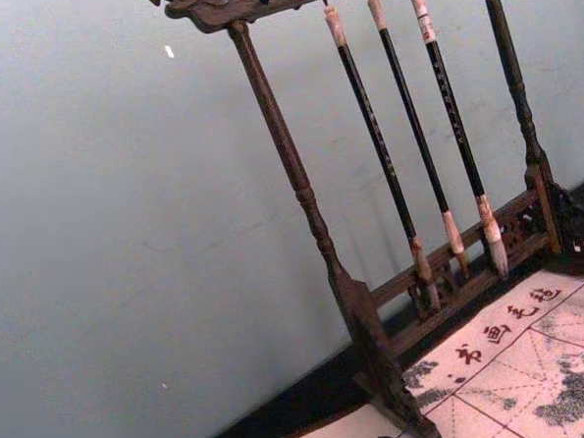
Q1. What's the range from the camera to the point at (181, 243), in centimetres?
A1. 37.0 centimetres

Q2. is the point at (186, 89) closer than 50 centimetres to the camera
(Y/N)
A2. Y

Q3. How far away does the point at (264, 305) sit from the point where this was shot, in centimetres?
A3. 41.1 centimetres

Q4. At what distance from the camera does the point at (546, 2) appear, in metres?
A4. 0.470 metres

